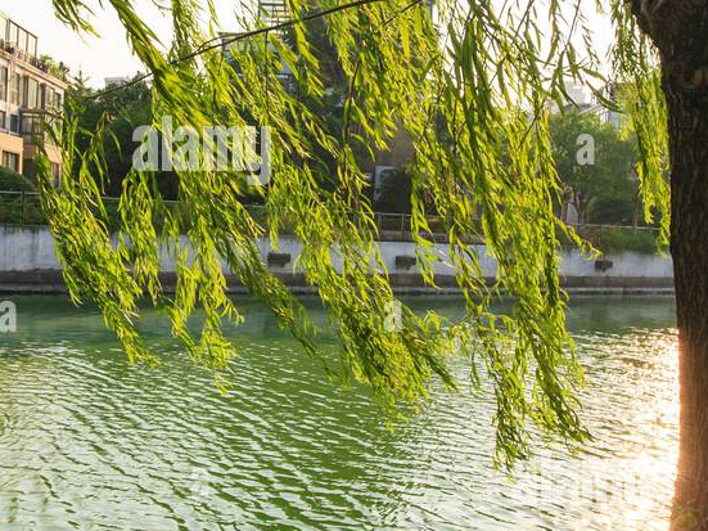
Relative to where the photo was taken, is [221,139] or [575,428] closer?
[221,139]

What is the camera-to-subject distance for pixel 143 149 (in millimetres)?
3821

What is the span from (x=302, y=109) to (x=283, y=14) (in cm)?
111

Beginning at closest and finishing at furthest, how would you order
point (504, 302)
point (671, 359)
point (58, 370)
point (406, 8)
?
point (406, 8)
point (58, 370)
point (671, 359)
point (504, 302)

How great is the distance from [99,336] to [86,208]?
17.0 metres

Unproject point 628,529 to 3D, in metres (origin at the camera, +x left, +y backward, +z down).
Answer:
(-2.75, -10.00, 2.70)

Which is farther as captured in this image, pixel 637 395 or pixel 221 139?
pixel 637 395

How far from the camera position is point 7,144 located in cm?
5804

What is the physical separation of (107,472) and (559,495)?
5274 mm

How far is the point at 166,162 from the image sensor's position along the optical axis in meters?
4.09

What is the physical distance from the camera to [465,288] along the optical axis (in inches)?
185

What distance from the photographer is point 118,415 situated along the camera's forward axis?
13.0 metres

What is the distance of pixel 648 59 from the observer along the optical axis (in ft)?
17.9

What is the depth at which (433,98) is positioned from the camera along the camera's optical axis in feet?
14.5

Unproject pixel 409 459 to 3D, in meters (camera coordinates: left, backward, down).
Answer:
(-0.64, -11.91, 2.49)

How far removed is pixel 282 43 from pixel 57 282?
85.6 feet

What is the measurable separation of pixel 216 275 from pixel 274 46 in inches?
44.2

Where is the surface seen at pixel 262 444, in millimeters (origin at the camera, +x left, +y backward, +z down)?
(1275, -12023, 2388)

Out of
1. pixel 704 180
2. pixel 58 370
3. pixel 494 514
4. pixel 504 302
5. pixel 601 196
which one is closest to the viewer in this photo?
pixel 704 180

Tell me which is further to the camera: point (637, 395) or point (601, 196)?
point (601, 196)

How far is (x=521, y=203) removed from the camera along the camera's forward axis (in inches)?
175

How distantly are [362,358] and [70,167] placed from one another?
64.8 inches

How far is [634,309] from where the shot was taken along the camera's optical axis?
1407 inches
